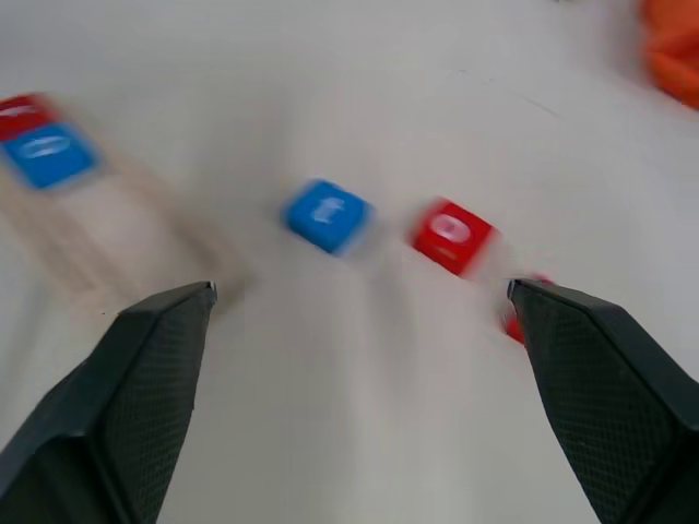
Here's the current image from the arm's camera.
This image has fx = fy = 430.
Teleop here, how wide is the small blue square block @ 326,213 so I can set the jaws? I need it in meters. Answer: Approximately 0.033 m
